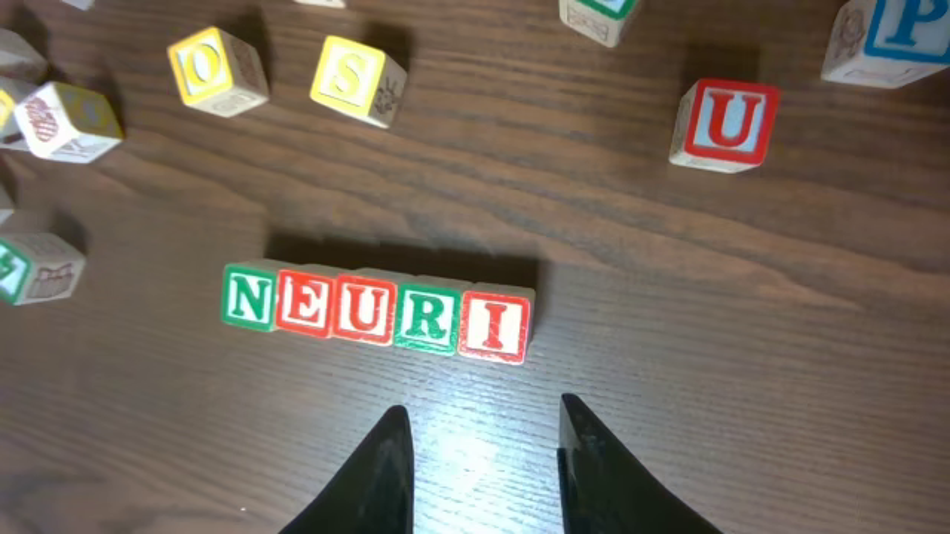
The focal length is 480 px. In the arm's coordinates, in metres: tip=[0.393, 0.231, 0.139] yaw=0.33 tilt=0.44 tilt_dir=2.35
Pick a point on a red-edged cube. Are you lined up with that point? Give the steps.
Red-edged cube: pixel (496, 304)
Where the gripper would land: (526, 336)
Offset right in the picture ≈ -0.012 m
Offset up in the picture ≈ 0.014 m
Picture right, in the arm's axes = (cos(yaw), sin(yaw)) = (cos(0.33), sin(0.33)) = (0.946, 0.324)
Picture up, in the arm's axes = (-sin(yaw), cos(yaw)) = (-0.324, 0.946)
Move = offset right * picture right + offset up * picture up = -0.012 * (0.946, 0.324) + 0.014 * (-0.324, 0.946) = (-0.016, 0.009) m
New position = tip + move = (0.393, 0.231) + (-0.016, 0.009) = (0.377, 0.240) m
Length of the move = sqrt((-0.016)^2 + 0.009^2) = 0.018 m
Lined up (within 0.02 m)? 0.018 < 0.02, so yes
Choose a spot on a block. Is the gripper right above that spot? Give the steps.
Block: pixel (215, 61)
Where the gripper would land: (526, 336)
Offset right in the picture ≈ -0.148 m
Offset up in the picture ≈ 0.128 m
Picture right, in the arm's axes = (cos(yaw), sin(yaw)) = (cos(0.33), sin(0.33)) = (0.946, 0.324)
Picture up, in the arm's axes = (-sin(yaw), cos(yaw)) = (-0.324, 0.946)
Move = offset right * picture right + offset up * picture up = -0.148 * (0.946, 0.324) + 0.128 * (-0.324, 0.946) = (-0.181, 0.073) m
New position = tip + move = (0.393, 0.231) + (-0.181, 0.073) = (0.212, 0.304) m
Length of the move = sqrt((-0.181)^2 + 0.073^2) = 0.195 m
Lined up (within 0.02 m)? 0.195 >= 0.02, so no
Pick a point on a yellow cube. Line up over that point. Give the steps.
Yellow cube: pixel (358, 88)
Where the gripper would land: (526, 336)
Offset right in the picture ≈ -0.074 m
Offset up in the picture ≈ 0.110 m
Picture right, in the arm's axes = (cos(yaw), sin(yaw)) = (cos(0.33), sin(0.33)) = (0.946, 0.324)
Picture up, in the arm's axes = (-sin(yaw), cos(yaw)) = (-0.324, 0.946)
Move = offset right * picture right + offset up * picture up = -0.074 * (0.946, 0.324) + 0.110 * (-0.324, 0.946) = (-0.106, 0.080) m
New position = tip + move = (0.393, 0.231) + (-0.106, 0.080) = (0.287, 0.311) m
Length of the move = sqrt((-0.106)^2 + 0.080^2) = 0.133 m
Lined up to begin with (within 0.02 m)? 0.133 >= 0.02, so no
